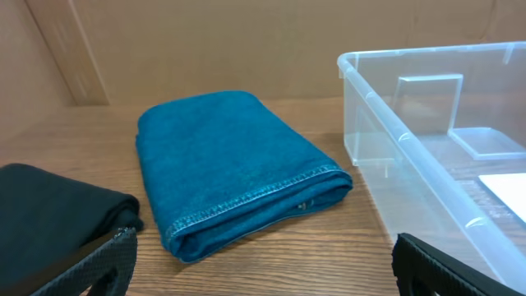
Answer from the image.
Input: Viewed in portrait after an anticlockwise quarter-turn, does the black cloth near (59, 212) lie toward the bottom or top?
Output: bottom
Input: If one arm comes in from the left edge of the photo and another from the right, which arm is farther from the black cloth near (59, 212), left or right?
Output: right
